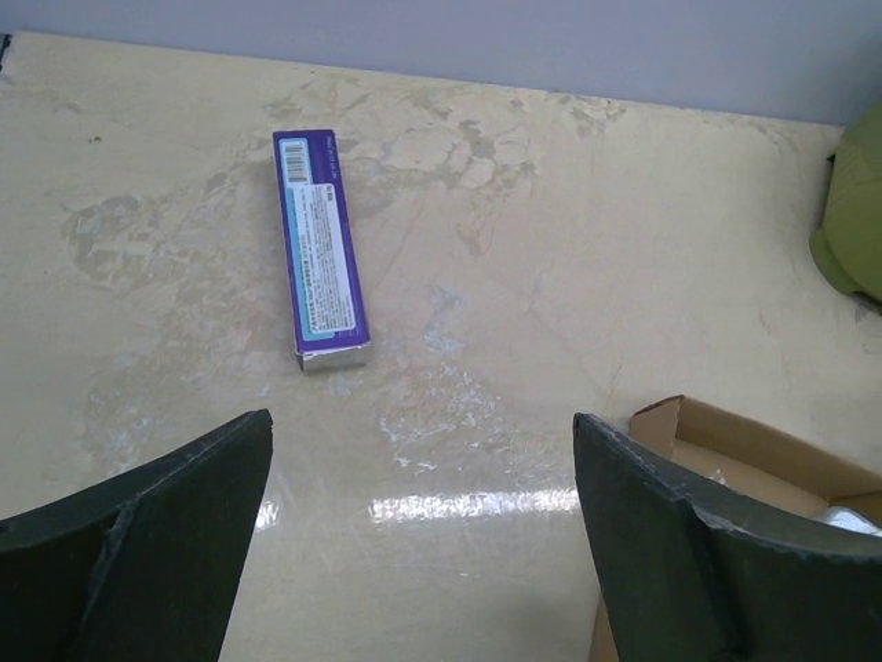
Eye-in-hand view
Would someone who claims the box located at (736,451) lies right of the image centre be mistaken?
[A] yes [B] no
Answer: [B] no
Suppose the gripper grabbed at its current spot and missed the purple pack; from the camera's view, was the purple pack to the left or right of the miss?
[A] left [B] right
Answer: [A] left
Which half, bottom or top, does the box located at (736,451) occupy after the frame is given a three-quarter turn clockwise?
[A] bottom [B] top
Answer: [B] top
